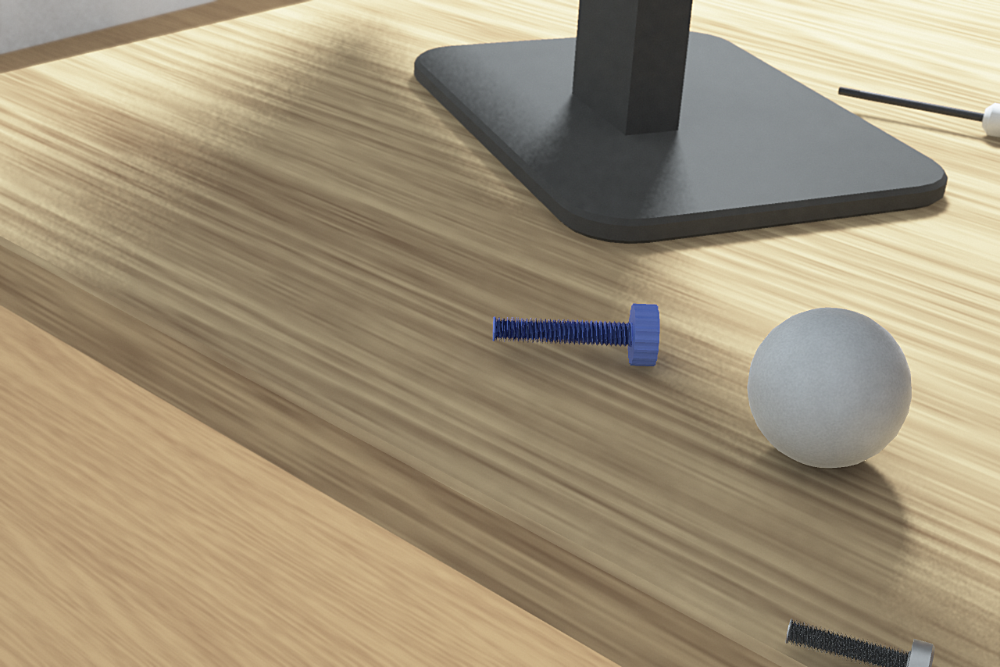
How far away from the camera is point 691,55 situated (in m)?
0.694

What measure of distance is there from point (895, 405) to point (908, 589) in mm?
50

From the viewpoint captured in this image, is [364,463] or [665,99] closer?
[364,463]

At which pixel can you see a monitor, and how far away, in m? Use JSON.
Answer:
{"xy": [658, 152], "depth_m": 0.573}

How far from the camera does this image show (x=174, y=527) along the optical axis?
1.556 metres

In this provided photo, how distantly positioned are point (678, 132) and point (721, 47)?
5.21 inches

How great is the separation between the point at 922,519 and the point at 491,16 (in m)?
0.475

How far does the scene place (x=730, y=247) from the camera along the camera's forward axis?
51.9 centimetres

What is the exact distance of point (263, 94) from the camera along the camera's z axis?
64.2 centimetres

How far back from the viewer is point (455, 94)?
62.4cm

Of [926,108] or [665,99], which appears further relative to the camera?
[926,108]

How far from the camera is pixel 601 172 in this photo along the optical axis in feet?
1.809

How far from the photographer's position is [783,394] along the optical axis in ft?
1.217

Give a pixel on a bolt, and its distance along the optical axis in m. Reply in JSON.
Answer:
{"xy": [859, 648], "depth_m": 0.314}

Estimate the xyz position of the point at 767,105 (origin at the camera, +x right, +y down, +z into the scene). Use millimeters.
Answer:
(120, -102, 632)

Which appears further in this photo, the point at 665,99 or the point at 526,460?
the point at 665,99

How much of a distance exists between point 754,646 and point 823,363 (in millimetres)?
81

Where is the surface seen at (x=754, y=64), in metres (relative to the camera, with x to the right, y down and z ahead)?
(0.124, -0.131, 0.686)

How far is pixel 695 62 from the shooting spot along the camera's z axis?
68.3 cm
